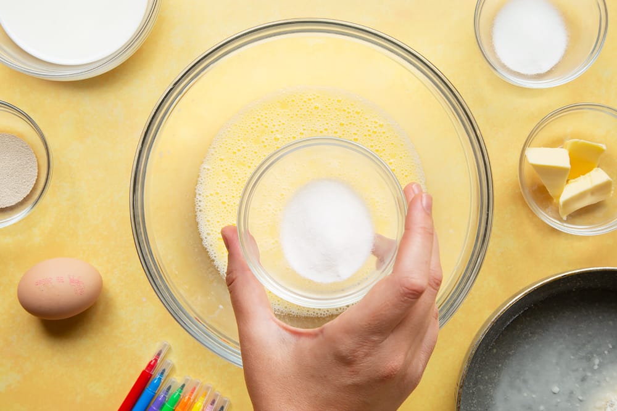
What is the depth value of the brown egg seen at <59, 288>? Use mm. 481 millimeters
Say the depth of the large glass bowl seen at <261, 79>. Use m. 0.49 meters
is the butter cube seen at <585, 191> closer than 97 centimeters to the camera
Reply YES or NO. YES
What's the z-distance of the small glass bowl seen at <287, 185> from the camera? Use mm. 469 millimeters
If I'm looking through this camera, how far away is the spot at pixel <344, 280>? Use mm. 456 millimeters
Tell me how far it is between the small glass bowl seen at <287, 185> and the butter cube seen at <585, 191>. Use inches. 8 inches
